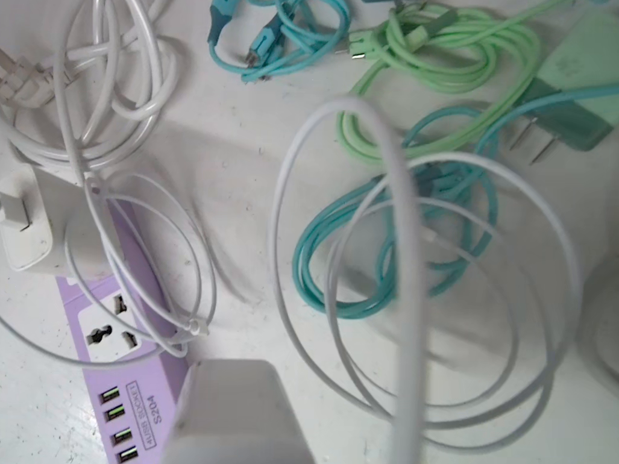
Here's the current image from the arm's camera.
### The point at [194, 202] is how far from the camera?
About 25.3 cm from the camera.

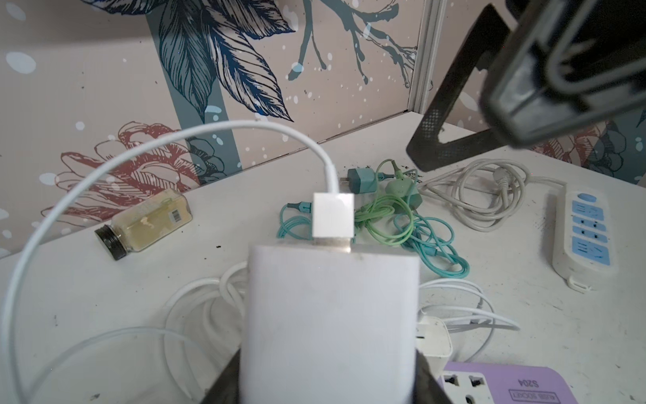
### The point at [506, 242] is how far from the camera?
About 36.7 cm from the camera.

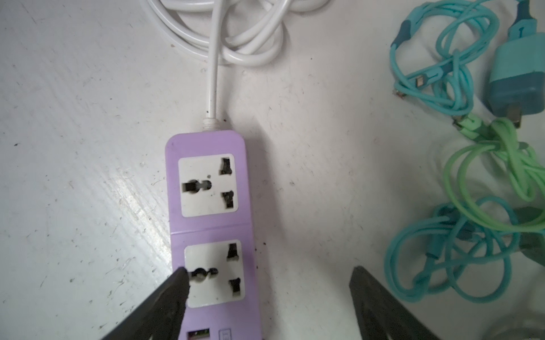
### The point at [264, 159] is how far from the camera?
About 15.1 cm from the camera.

